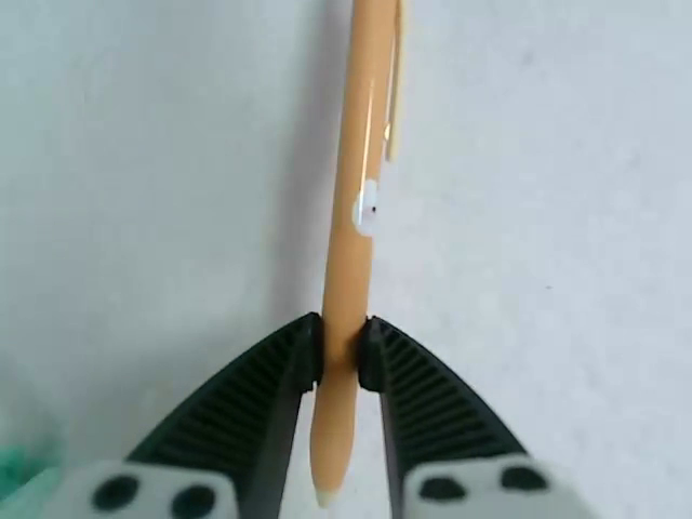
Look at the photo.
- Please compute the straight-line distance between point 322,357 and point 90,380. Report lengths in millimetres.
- approximately 85 millimetres
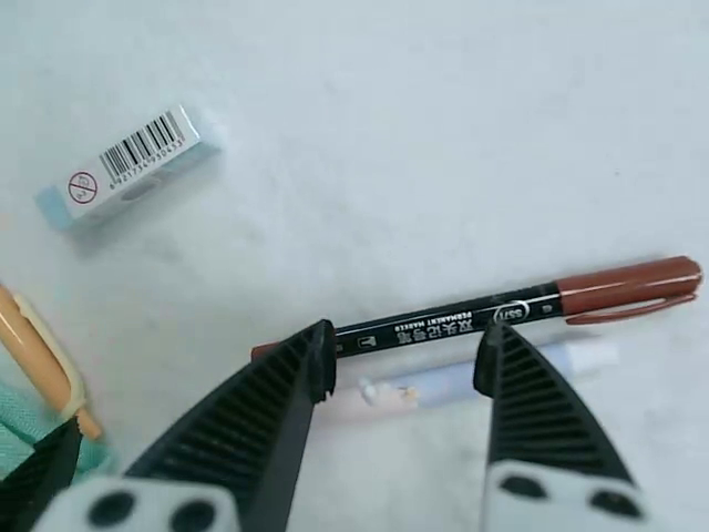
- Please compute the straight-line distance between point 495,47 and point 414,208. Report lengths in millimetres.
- approximately 55 millimetres
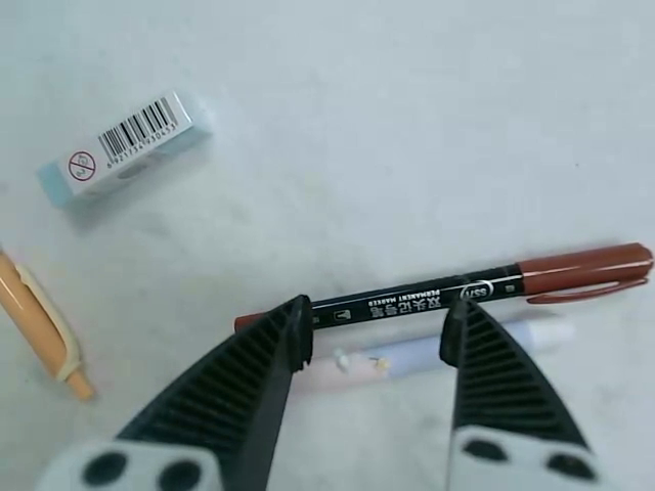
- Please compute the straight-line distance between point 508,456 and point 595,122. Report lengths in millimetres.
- approximately 122 millimetres
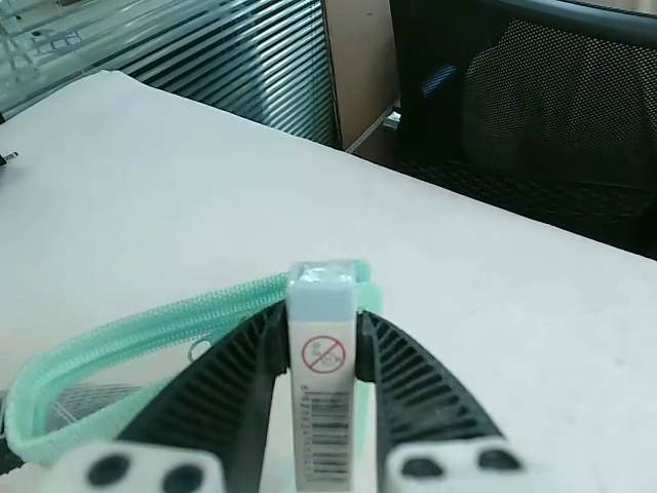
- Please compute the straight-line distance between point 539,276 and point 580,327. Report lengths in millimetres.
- approximately 57 millimetres
